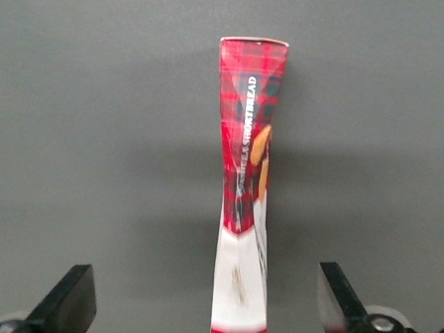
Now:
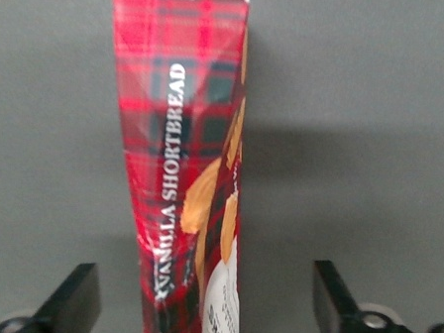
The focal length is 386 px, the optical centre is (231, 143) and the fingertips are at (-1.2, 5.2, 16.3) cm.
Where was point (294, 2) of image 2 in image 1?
[318, 40]
